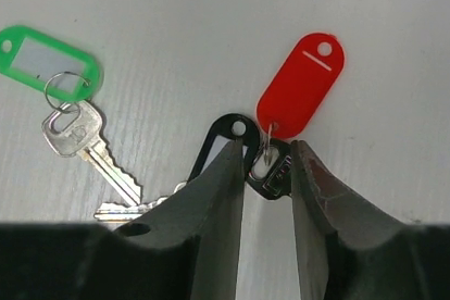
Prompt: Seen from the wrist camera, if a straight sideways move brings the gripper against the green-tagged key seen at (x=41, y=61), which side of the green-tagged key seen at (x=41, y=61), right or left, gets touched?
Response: right

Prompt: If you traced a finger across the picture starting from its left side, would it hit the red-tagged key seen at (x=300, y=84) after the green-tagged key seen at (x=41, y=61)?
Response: yes

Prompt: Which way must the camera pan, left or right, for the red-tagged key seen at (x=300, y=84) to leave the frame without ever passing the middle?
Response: left

